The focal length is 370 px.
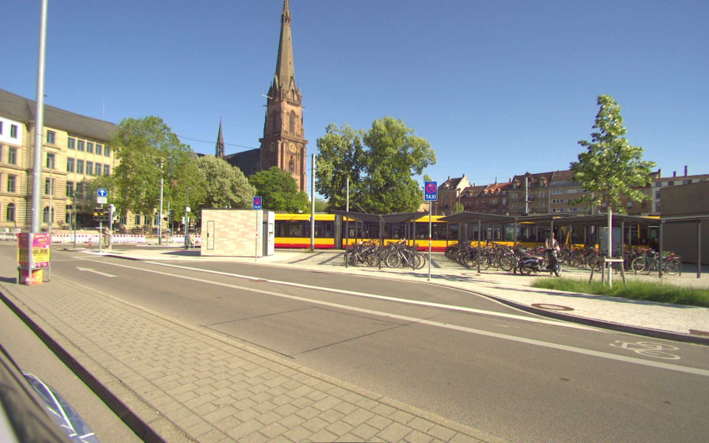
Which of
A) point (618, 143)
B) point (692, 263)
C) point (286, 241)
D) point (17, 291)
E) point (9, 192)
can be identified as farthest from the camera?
point (9, 192)

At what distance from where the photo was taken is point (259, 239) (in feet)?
71.4

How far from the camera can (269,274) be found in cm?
1399

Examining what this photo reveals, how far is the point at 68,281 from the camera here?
34.8ft

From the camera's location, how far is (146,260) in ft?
63.3

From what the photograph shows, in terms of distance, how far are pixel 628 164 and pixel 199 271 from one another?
15.1m

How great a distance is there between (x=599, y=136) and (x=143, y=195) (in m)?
62.1

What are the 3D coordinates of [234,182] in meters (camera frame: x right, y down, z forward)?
(-23.06, -7.35, 74.20)

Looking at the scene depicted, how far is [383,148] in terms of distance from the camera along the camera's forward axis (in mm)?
60146

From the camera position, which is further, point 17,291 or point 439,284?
point 439,284

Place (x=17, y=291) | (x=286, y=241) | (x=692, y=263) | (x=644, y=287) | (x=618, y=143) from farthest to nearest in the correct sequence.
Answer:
(x=286, y=241)
(x=692, y=263)
(x=618, y=143)
(x=644, y=287)
(x=17, y=291)

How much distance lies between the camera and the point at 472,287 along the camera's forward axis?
1089 cm

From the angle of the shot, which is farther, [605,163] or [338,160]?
[338,160]

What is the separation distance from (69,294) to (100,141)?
267 ft

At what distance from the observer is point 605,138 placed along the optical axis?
11.5m

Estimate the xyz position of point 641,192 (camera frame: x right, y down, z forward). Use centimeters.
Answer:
(833, -78, 1050)

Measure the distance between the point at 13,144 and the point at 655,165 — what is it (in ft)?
270

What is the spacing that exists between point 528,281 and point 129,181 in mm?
68317

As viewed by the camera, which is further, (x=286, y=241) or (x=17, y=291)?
(x=286, y=241)

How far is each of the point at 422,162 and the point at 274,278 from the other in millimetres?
51324

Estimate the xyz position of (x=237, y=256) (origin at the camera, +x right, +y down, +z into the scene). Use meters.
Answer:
(-6.62, 2.10, 21.90)

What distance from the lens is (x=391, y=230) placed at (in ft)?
106

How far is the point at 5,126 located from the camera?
5960 cm
